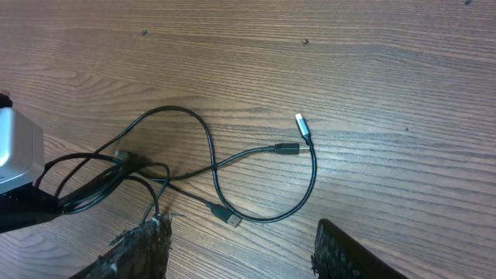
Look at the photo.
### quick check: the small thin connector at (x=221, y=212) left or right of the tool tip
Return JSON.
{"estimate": "left"}

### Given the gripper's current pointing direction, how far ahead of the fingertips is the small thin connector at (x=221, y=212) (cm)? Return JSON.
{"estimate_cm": 17.9}

